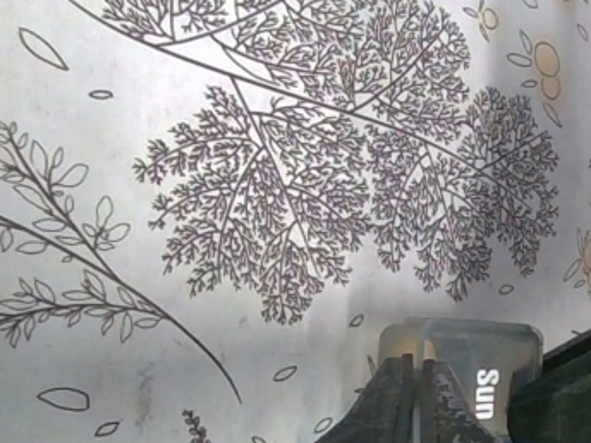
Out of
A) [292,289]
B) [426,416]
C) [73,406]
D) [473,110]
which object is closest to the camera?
[426,416]

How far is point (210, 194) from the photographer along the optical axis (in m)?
0.15

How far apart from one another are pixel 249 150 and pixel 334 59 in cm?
3.0

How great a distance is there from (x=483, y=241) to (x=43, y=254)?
0.11 metres

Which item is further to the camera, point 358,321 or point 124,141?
point 358,321

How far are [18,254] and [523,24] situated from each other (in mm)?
142

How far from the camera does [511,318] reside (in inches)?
7.61

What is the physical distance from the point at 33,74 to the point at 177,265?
4.0 cm

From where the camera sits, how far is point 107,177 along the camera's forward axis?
14.0 cm

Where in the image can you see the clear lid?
(480, 359)

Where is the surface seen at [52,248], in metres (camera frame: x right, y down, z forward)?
(-0.040, 0.005, 0.134)

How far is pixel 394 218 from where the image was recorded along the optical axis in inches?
6.83

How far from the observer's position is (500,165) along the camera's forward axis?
0.19 m

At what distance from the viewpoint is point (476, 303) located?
0.19 meters

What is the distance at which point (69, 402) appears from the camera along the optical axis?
13.3 cm

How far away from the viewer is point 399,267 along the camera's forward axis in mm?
174

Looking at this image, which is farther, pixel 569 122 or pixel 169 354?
pixel 569 122

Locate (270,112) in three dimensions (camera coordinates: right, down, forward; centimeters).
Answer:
(-0.4, -2.2, 15.8)
